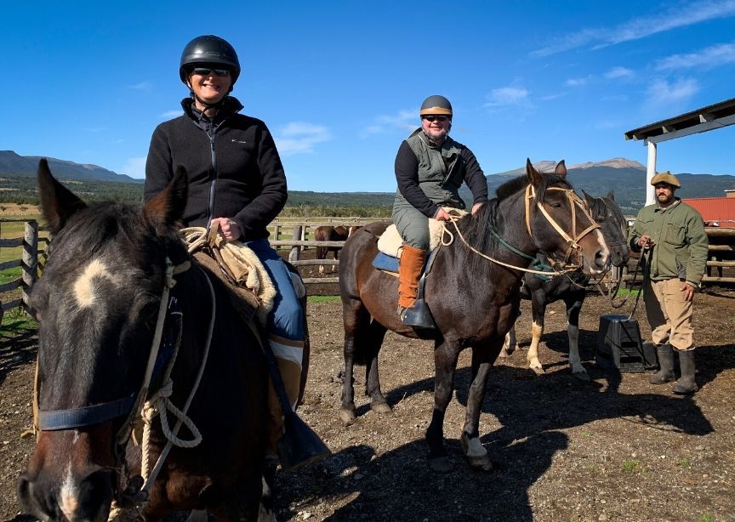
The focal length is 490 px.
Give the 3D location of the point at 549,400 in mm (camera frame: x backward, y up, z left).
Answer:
(-6207, -1772, -2325)

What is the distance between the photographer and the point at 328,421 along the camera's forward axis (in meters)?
5.58

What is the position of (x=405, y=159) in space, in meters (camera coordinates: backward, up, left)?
(-4.93, 1.03, -0.38)

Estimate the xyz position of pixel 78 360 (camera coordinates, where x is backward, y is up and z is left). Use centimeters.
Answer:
(-141, -29, 84)

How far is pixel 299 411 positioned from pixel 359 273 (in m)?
1.81

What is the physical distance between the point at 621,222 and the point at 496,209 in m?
1.58

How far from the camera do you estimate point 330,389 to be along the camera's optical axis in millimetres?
6527

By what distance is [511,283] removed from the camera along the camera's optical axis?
4.48 m

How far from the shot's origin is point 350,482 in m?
4.28

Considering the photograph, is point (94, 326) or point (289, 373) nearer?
point (94, 326)

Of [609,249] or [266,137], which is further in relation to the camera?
[609,249]

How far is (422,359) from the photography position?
7836 millimetres

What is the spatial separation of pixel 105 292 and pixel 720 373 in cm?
801

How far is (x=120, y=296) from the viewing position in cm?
149

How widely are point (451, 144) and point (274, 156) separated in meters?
2.65

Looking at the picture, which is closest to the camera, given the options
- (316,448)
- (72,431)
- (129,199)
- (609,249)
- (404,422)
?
(72,431)

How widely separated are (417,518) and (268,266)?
236cm

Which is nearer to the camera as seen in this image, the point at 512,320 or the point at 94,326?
the point at 94,326

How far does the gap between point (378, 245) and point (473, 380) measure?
180 centimetres

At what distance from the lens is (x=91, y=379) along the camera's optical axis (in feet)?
4.63

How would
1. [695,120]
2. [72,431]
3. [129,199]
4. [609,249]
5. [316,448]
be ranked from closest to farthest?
[72,431] < [129,199] < [316,448] < [609,249] < [695,120]

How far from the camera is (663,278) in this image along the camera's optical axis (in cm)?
650

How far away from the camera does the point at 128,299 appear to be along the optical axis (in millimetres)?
1499
